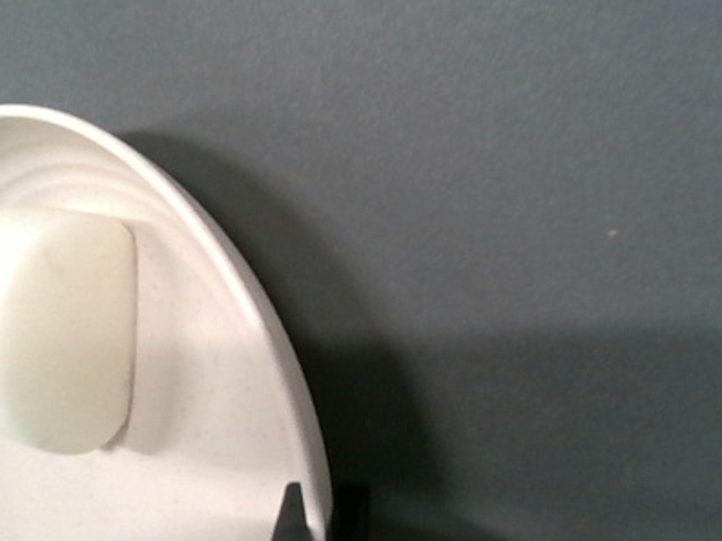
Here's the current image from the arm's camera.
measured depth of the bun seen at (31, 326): 16.2 cm
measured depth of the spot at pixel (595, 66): 12.2 cm
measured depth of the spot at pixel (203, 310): 17.6 cm
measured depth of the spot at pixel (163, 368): 18.9 cm
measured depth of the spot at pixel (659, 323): 12.3 cm
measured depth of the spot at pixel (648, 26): 11.6 cm
